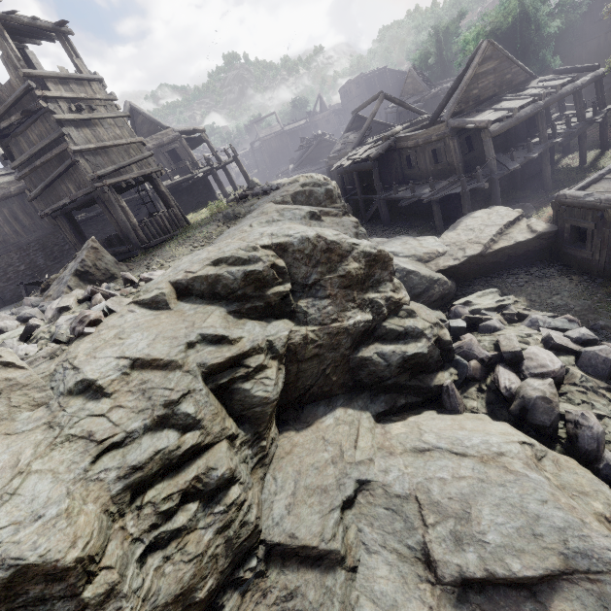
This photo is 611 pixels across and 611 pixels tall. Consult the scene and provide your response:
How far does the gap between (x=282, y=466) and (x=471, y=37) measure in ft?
123

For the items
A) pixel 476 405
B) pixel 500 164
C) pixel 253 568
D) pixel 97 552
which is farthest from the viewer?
pixel 500 164

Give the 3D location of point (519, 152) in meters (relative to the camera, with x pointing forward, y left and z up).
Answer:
(18.67, -12.87, 9.19)

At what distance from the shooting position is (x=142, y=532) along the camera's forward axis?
4.22 meters

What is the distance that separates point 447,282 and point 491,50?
51.7 ft

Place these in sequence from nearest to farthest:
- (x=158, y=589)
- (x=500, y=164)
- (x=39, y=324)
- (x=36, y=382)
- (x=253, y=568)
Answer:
(x=158, y=589) < (x=36, y=382) < (x=253, y=568) < (x=39, y=324) < (x=500, y=164)

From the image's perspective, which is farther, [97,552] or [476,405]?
[476,405]

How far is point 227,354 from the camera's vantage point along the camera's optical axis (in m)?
5.89

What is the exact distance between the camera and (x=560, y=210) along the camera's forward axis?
12.3 metres

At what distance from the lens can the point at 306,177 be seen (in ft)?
63.4

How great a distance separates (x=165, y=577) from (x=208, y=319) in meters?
4.06

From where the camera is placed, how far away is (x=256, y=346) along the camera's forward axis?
636 cm

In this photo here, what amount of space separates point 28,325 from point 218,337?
4.37m

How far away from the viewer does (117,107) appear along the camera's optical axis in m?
13.2

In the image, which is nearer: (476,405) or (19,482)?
(19,482)

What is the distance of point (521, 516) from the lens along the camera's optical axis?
5.26 metres

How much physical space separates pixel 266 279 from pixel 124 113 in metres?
11.8

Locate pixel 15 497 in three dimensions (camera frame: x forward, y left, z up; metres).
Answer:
(3.61, 3.37, -2.23)

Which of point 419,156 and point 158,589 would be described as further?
point 419,156

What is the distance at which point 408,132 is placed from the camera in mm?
22154

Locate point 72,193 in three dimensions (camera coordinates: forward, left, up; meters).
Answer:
(12.28, 9.18, 4.40)

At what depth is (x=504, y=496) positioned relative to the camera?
18.4 feet

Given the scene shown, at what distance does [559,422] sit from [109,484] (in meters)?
8.87
